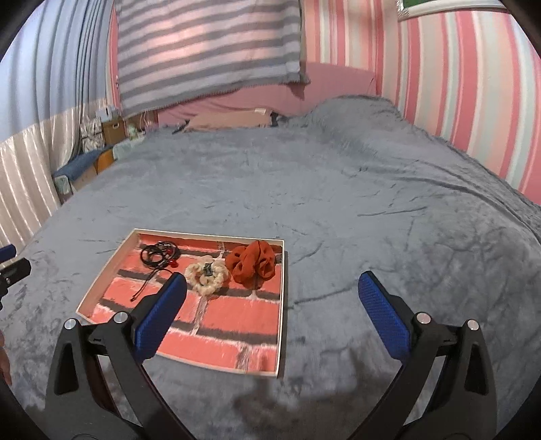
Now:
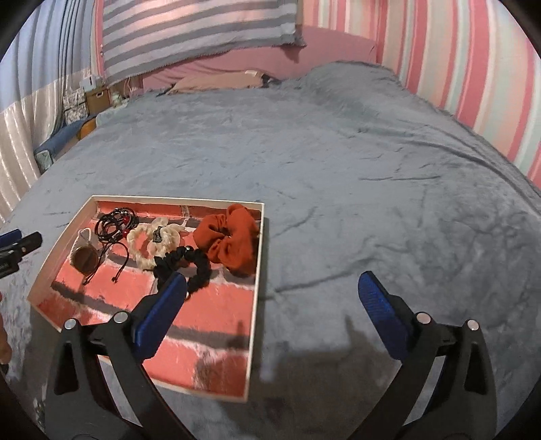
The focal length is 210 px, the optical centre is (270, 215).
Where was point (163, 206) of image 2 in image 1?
[201, 241]
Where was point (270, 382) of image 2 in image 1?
[293, 366]
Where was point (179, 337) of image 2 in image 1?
[224, 338]
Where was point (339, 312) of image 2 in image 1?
[342, 316]
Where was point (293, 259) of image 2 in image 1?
[306, 280]
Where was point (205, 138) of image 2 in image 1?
[227, 181]
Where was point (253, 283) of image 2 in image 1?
[278, 298]
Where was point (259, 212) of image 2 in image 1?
[280, 247]
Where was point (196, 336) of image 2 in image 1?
[237, 337]
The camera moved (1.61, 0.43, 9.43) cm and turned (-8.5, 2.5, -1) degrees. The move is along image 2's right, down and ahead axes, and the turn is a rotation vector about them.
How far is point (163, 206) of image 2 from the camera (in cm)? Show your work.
Match in image 1: (201, 241)
Lens distortion: too large to triangulate
Depth ≈ 29.5 cm
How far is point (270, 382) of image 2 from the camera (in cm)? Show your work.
Match in image 1: (293, 366)
Lens distortion: too large to triangulate
Depth ≈ 14.7 cm
